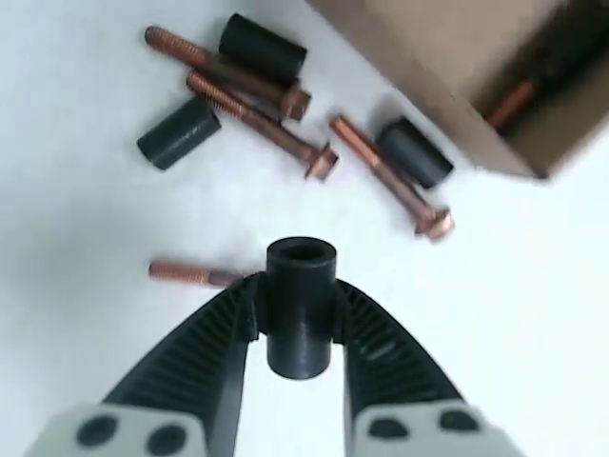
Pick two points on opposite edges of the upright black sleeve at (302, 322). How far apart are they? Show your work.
Real size ≈ 4.4 cm
Endpoints: (302, 237), (302, 379)
Apparent size = 379 - 237 = 142 px
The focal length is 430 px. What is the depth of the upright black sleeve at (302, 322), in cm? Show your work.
Depth = focal length * real size / apparent size = 430 * 4.4 / 142 = 13.3 cm
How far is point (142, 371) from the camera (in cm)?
9.2
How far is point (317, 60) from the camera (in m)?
0.189
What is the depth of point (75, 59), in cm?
18.7
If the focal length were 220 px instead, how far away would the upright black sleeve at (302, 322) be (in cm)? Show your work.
Depth = focal length * real size / apparent size = 220 * 4.4 / 142 = 6.8 cm
